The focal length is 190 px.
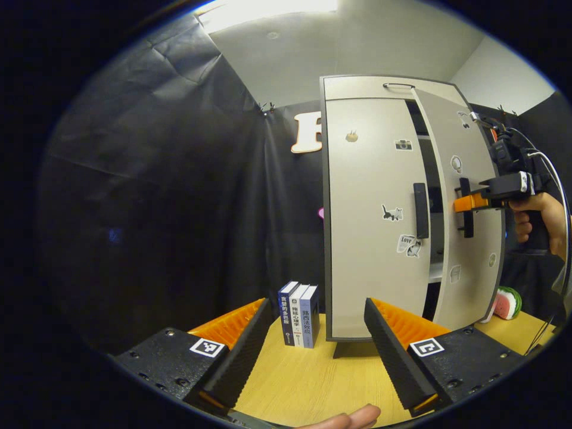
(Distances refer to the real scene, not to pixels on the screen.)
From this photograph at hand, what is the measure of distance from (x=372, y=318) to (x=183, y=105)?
63.7 cm

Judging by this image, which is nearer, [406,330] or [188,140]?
[406,330]

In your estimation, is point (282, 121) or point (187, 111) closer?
point (187, 111)

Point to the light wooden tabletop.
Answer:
[319,381]

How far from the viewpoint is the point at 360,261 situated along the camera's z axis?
1.314 ft

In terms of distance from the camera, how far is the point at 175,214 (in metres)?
0.442

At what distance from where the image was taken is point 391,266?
0.374m

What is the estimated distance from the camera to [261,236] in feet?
2.917

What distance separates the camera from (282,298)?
540mm

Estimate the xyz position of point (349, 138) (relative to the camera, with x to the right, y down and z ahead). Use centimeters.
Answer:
(15.2, -21.8, 42.4)

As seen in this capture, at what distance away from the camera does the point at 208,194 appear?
0.573 m

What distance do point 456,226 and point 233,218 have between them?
70.7 centimetres

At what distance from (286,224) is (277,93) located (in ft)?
3.173

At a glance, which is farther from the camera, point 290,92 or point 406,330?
point 290,92

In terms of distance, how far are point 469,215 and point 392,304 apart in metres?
0.299

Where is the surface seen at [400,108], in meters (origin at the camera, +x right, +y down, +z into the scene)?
(0.299, -0.343, 0.380)

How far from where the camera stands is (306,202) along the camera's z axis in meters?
0.881

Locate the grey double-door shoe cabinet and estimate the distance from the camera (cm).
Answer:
(354, 86), 43.8 cm

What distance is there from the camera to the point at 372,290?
15.19 inches
